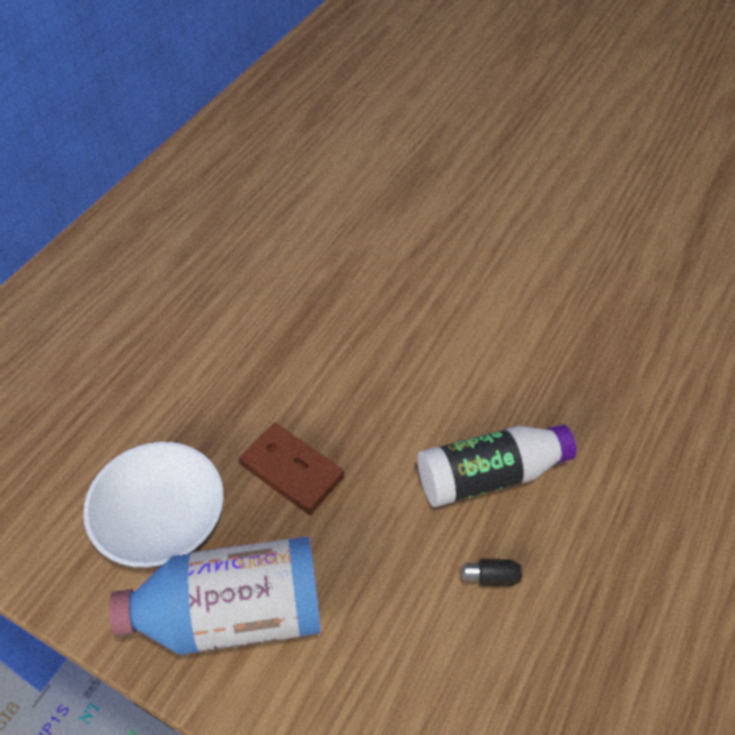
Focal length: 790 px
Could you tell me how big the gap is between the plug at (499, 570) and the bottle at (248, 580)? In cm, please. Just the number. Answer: 11.1
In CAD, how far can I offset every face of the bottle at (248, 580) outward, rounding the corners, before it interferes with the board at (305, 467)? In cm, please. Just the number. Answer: 3.9
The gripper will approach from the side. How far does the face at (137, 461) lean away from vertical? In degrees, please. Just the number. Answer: 36
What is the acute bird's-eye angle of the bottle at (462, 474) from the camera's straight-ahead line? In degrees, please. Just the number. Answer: 72
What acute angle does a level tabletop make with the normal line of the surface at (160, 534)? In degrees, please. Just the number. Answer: 90
